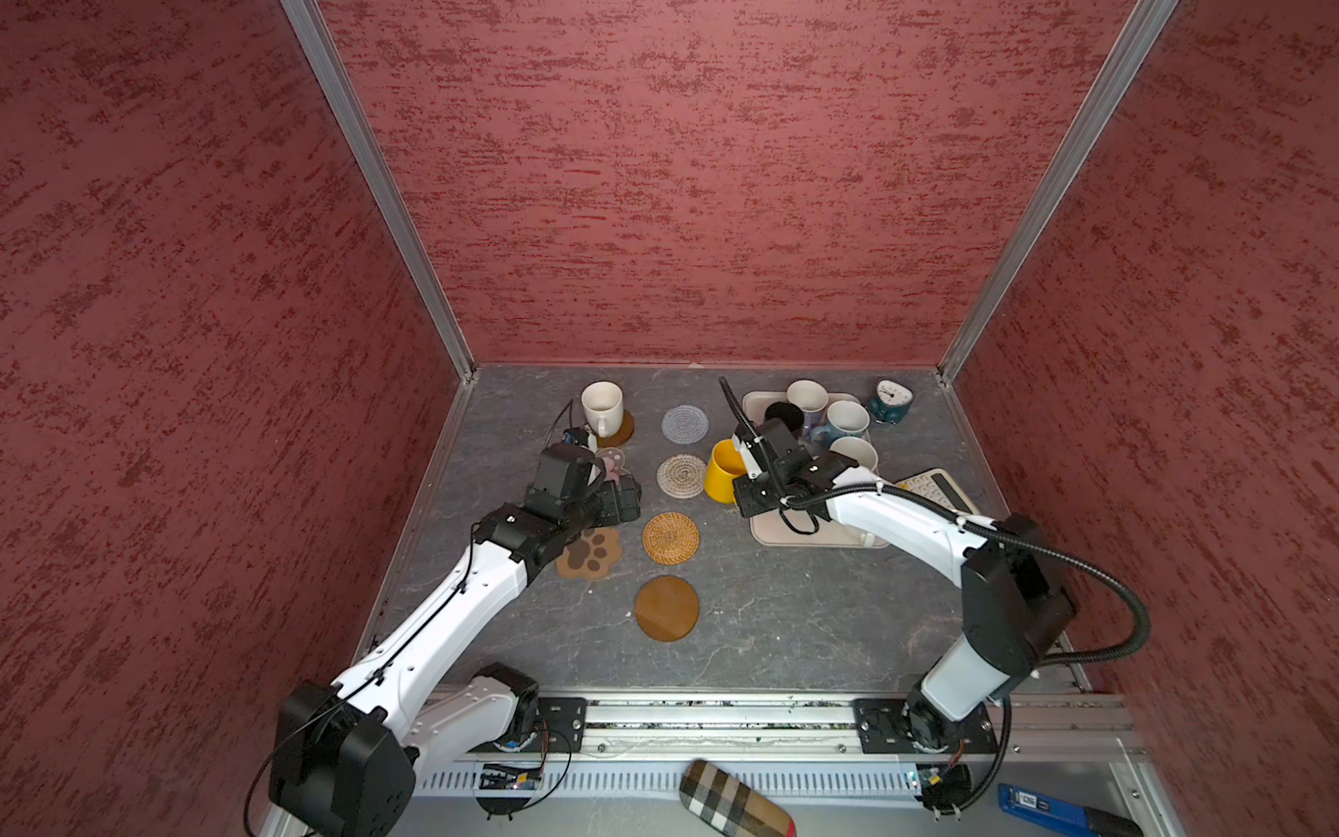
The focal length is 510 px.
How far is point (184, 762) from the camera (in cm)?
57.4
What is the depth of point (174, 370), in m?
0.558
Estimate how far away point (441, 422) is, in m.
1.189
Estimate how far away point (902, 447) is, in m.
1.097
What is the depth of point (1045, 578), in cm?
47.2
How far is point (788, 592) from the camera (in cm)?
89.3
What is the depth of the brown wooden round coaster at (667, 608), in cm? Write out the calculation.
Edge pixels: (634, 608), (700, 608)
Actual size ≈ 11.3 cm
Apparent size = 700 − 634 = 66 px
Distance = focal length × actual size ÷ apparent size = 510 × 11.3 ÷ 66 = 87.3 cm
